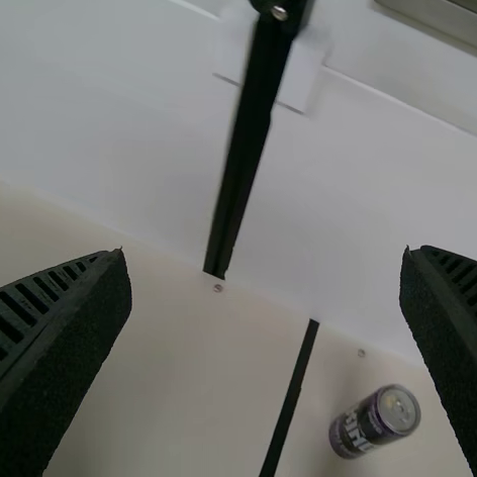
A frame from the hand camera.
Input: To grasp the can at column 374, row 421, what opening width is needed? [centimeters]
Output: 5.2
